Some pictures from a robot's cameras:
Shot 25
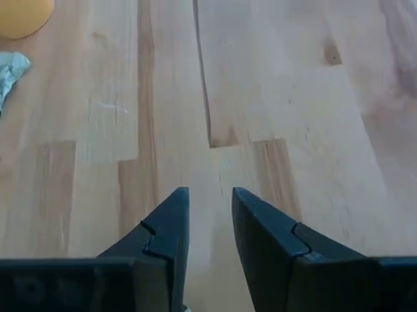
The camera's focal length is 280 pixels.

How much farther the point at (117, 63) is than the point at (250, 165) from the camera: 0.038 metres.
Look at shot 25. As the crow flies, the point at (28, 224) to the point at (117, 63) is 0.123 metres.
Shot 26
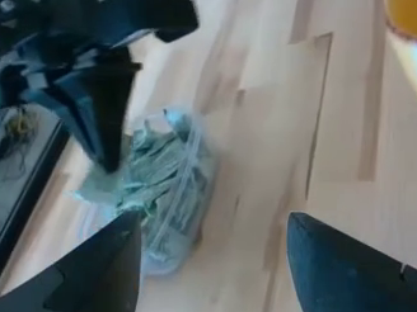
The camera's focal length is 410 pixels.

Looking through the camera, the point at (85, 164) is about 0.491 metres away.
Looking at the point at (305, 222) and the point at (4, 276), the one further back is the point at (4, 276).
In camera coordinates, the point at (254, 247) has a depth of 0.288 metres.
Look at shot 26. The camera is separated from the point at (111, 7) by 0.228 metres.
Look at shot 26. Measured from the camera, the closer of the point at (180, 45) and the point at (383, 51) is the point at (383, 51).
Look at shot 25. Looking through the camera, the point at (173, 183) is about 0.163 metres away.
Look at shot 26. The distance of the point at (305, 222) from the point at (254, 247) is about 0.193 metres.
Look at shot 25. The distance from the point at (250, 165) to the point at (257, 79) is 0.058 metres.
